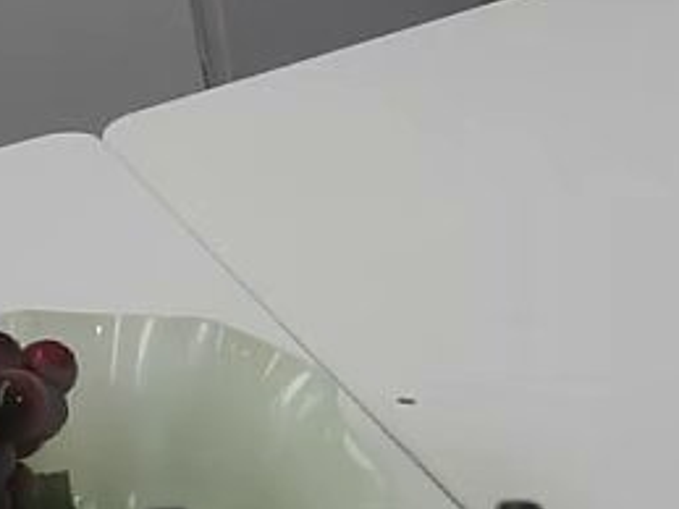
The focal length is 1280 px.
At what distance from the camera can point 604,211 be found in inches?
22.68

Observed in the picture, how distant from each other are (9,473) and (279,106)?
432 millimetres

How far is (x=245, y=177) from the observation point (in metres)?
0.663

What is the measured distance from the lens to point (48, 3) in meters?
1.180

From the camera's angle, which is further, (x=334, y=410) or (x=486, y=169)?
(x=486, y=169)

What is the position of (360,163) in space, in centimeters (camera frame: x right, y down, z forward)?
(1.1, -4.6, 65.7)

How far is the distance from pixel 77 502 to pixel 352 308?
15.7 centimetres

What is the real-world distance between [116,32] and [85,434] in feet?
2.751

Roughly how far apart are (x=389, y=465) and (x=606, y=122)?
289 millimetres

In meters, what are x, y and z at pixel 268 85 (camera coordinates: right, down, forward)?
(-0.043, -0.102, 0.779)

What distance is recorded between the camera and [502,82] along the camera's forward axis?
73.2cm

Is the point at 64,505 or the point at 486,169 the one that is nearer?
the point at 64,505

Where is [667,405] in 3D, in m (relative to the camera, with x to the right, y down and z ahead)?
(0.114, 0.052, 0.447)

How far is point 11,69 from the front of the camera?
1.192 m

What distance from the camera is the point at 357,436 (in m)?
0.378

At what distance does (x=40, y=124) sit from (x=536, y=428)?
0.874 meters

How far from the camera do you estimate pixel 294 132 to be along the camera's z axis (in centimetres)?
70.7

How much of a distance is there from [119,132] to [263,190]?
0.136 meters

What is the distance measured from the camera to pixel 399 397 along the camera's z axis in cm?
47.2

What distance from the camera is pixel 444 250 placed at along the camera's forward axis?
0.565 m
